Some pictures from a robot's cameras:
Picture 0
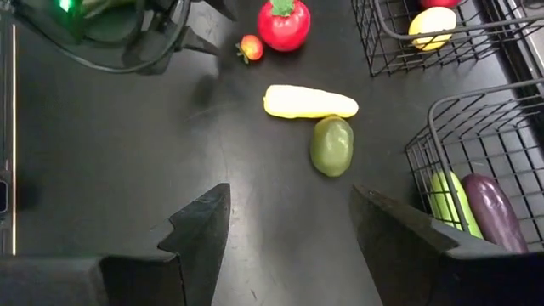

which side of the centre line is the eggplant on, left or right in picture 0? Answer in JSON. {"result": "right"}
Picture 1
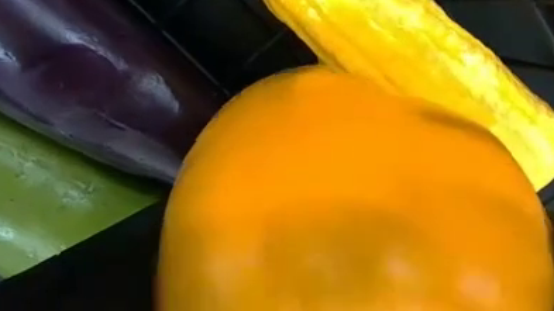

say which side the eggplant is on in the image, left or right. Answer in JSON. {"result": "left"}
